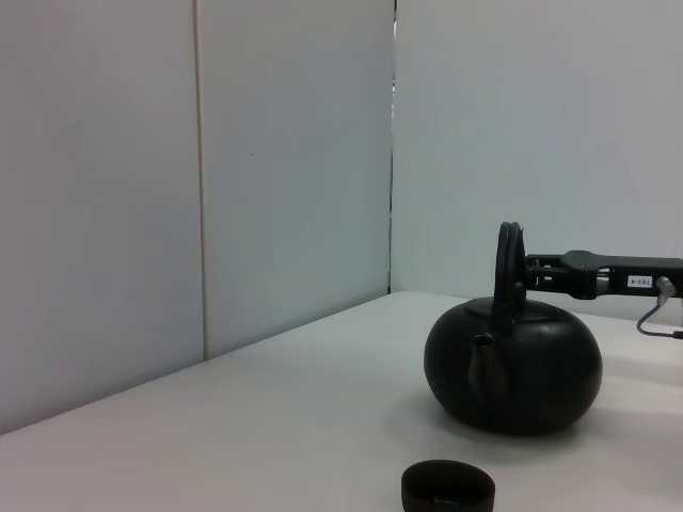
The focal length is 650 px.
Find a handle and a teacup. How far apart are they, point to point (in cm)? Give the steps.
Handle: at (509, 261), depth ≈ 47.7 cm
Teacup: at (448, 492), depth ≈ 37.9 cm
Offset in the image plane ≈ 14.7 cm
Depth offset = 47.7 - 37.9 = 9.8 cm
Total distance = √(offset in the image plane² + depth offset²) = √(14.7² + 9.8²) = 17.7 cm
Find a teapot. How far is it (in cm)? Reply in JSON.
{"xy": [512, 366], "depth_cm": 46.1}
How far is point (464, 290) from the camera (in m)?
0.953
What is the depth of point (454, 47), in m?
0.907
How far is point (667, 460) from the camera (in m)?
0.449
